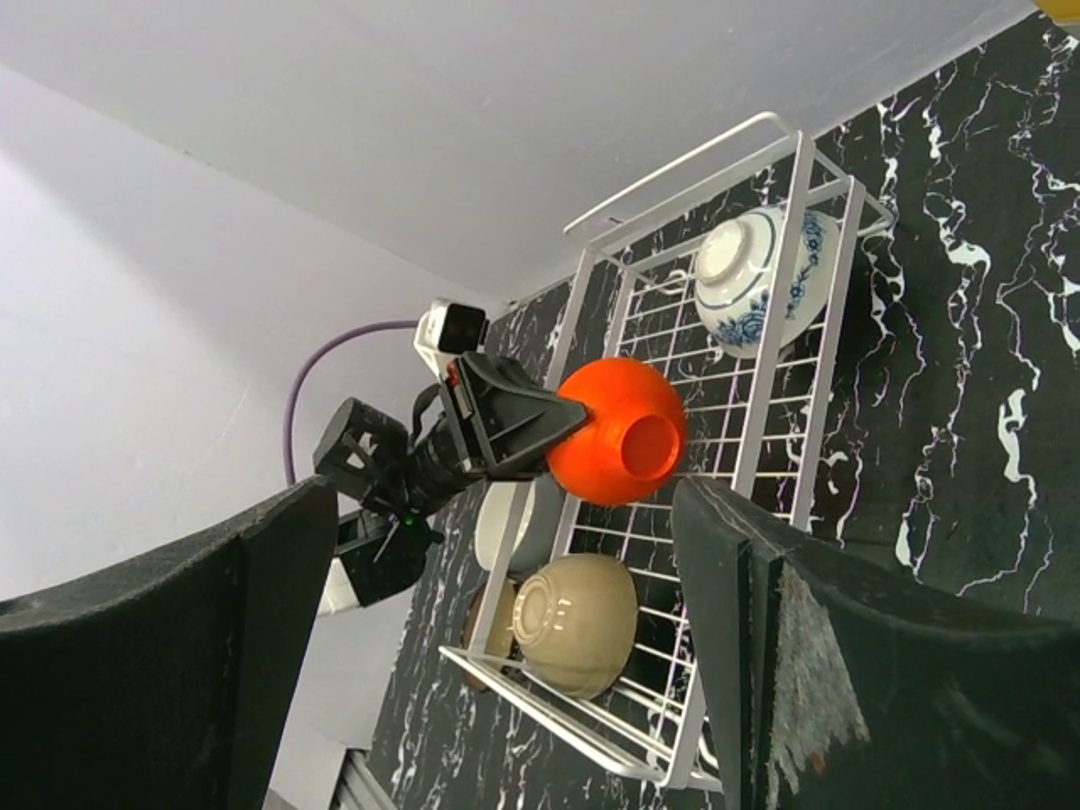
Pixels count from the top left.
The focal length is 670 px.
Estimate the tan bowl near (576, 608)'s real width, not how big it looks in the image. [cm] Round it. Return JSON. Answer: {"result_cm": 9}
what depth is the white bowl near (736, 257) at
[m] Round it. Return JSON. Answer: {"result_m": 0.45}
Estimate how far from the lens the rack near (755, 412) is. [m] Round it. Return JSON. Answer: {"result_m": 0.38}
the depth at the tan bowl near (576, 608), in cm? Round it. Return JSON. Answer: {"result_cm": 48}
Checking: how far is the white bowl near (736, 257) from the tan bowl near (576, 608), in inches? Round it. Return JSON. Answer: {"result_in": 11}
